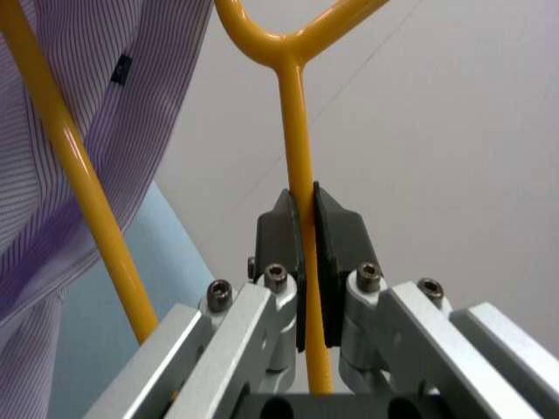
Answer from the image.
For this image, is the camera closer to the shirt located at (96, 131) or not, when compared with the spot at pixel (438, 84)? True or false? true
